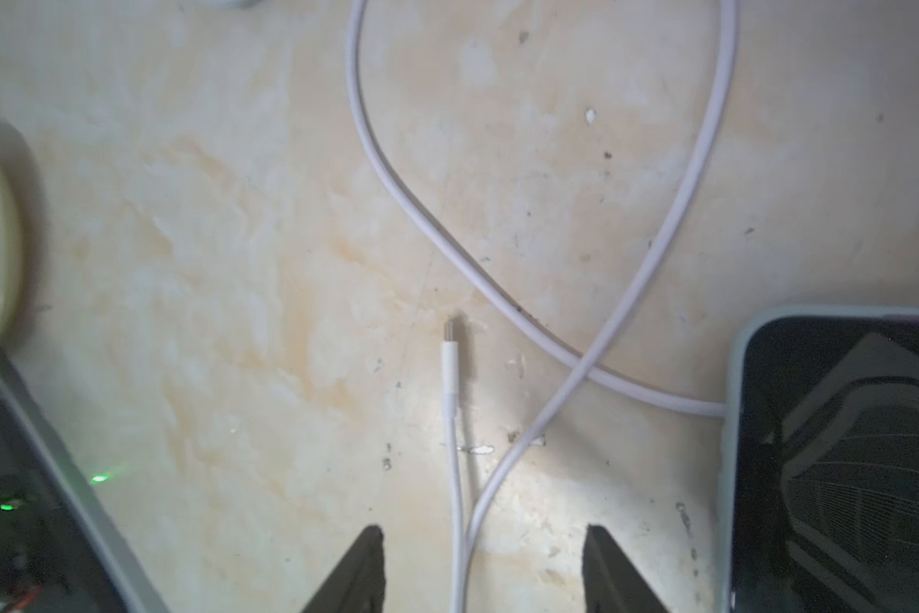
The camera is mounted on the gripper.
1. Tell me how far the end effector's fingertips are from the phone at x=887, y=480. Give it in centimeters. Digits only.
9
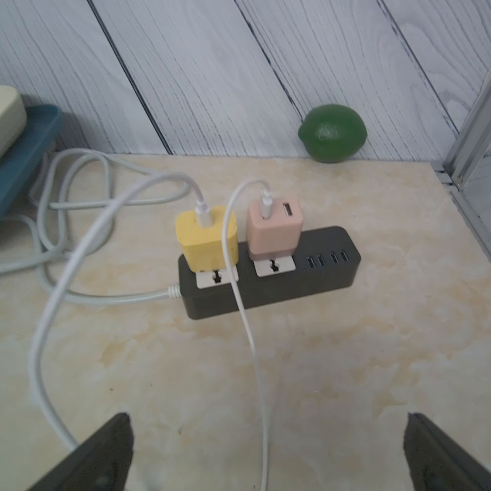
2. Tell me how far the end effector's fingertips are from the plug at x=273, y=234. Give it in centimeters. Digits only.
13
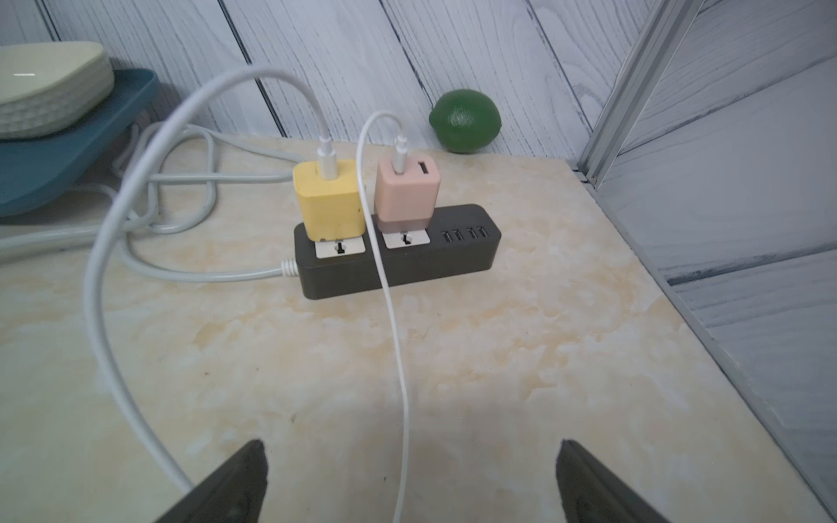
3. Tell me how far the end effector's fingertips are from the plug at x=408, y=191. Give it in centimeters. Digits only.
14
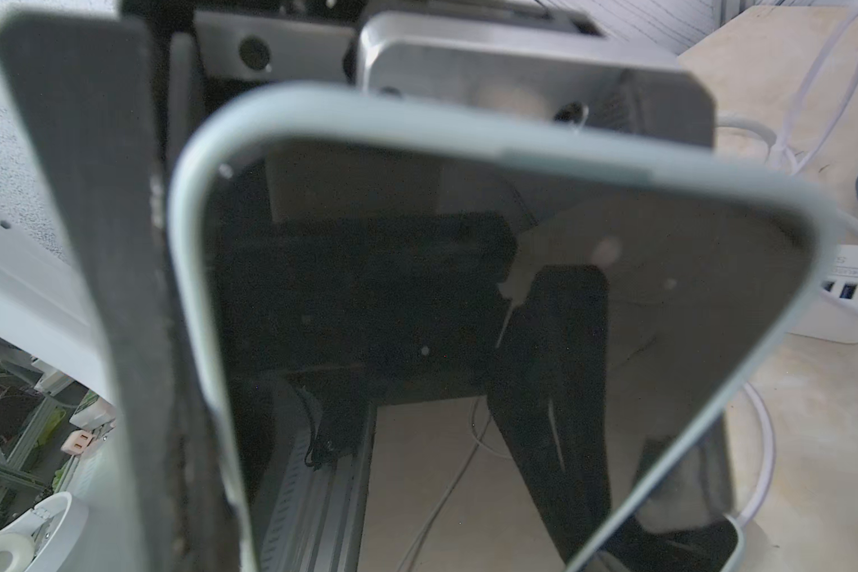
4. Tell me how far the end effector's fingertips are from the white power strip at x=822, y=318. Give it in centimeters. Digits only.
31
